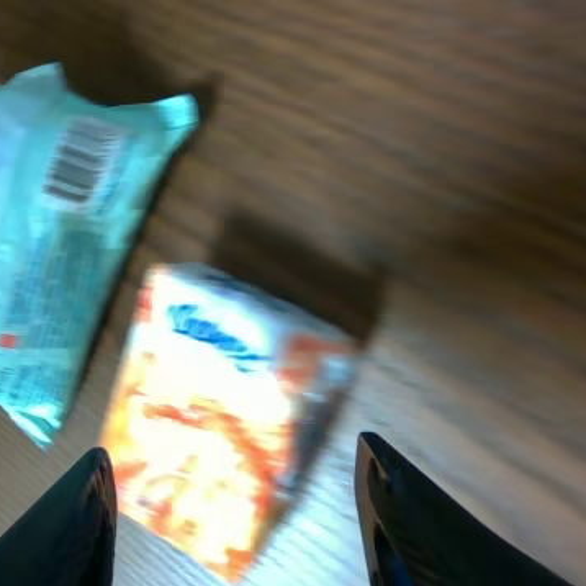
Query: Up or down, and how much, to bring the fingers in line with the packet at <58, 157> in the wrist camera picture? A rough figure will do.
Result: up 4 centimeters
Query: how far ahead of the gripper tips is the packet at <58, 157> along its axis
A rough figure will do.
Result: about 7 centimeters
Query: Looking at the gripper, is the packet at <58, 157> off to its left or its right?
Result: left
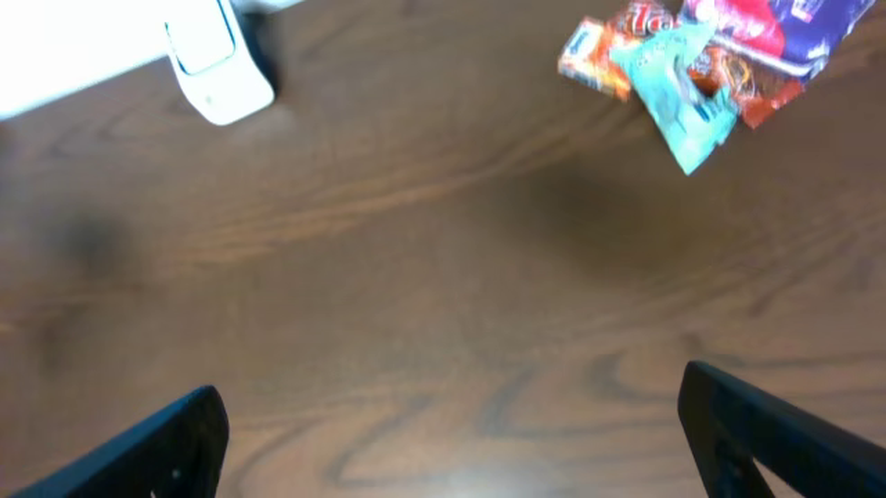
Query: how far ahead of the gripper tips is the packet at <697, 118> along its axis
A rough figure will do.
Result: about 31 centimeters
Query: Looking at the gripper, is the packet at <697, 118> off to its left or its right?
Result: right
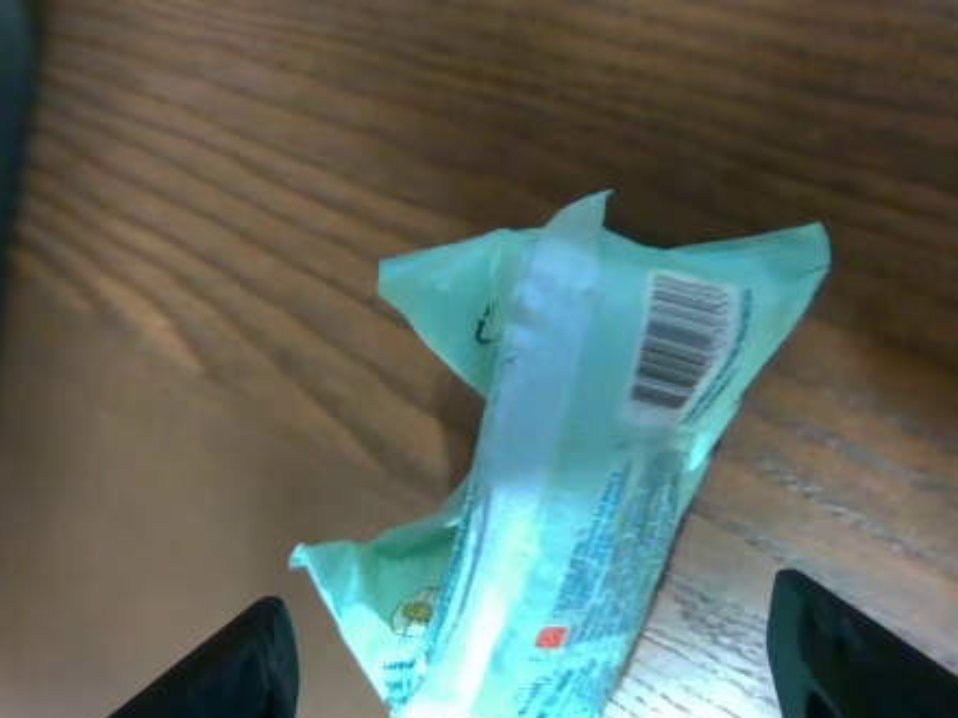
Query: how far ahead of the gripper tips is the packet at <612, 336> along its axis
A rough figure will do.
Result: about 4 centimeters
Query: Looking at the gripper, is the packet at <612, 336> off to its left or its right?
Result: right
